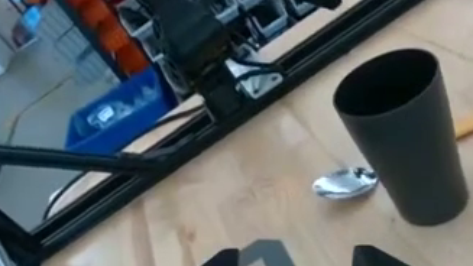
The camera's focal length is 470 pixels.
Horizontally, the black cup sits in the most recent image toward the right.
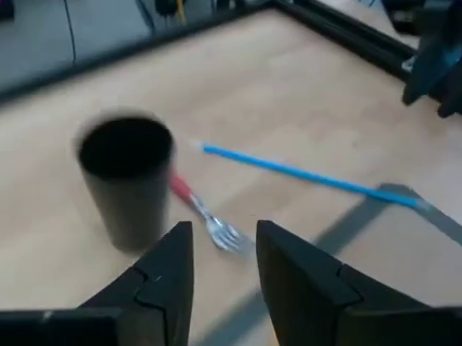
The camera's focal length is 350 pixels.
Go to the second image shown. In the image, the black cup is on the left.
